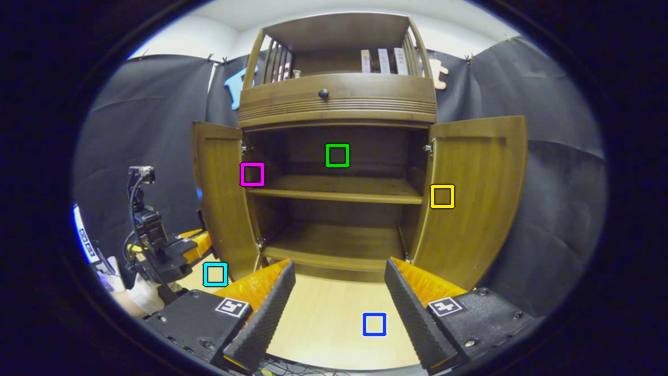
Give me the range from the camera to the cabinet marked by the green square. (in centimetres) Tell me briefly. That's 83.3 centimetres.
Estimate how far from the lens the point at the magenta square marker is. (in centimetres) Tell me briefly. Somewhere near 57.2 centimetres.
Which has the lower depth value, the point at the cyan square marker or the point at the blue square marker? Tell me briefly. That would be the point at the blue square marker.
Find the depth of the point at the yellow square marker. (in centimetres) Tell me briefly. About 35.1 centimetres.
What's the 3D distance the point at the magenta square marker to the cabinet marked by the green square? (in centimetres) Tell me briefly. It's about 41.7 centimetres.
